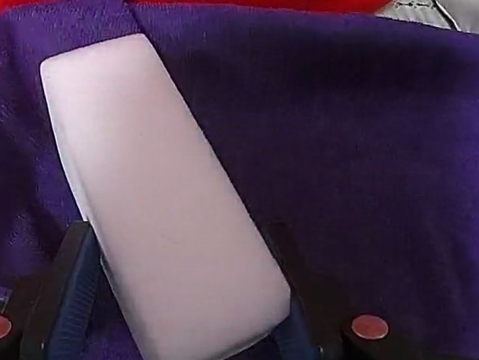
**Question:** With 12 o'clock as straight ahead, which is closer to the direction of the purple towel seen at [461, 178] for a viewer at the camera looking where it looks: 3 o'clock or 9 o'clock?
1: 9 o'clock 2: 3 o'clock
**Answer:** 2

**Question:** Would someone who claims the purple towel seen at [461, 178] lies right of the image centre be mistaken?
1: yes 2: no
**Answer:** 2

